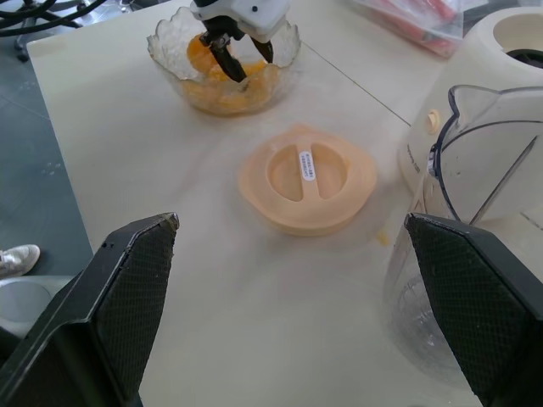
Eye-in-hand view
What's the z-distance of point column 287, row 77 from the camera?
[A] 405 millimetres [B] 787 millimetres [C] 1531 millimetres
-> [A]
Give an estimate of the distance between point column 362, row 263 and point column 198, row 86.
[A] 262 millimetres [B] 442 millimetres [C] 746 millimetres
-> [A]
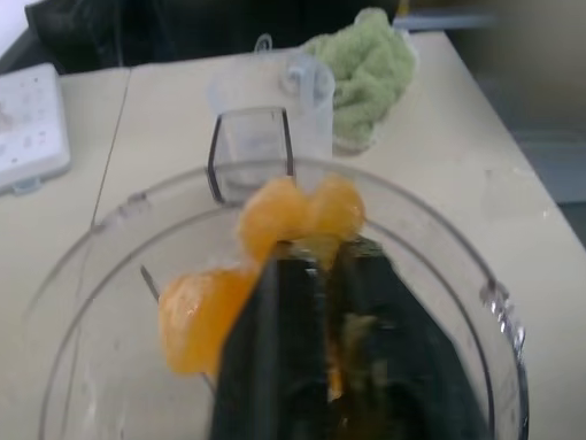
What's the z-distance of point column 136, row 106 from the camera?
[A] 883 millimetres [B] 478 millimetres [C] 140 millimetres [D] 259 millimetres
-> [B]
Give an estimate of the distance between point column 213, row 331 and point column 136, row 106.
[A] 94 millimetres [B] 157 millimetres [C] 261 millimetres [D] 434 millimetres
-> [D]
